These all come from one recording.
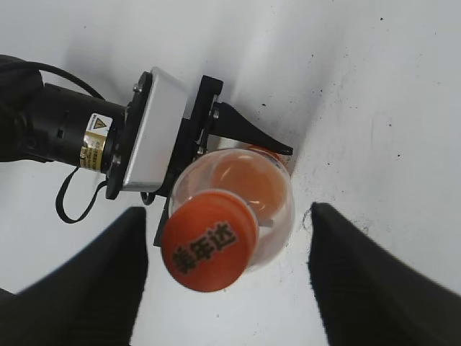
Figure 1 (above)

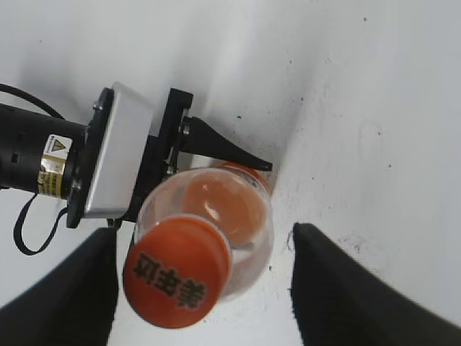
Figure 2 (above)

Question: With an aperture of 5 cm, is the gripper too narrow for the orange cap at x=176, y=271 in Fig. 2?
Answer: no

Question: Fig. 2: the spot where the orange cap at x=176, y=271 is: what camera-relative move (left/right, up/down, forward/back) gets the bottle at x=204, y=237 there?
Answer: left by 1 cm, then down by 1 cm, then back by 0 cm

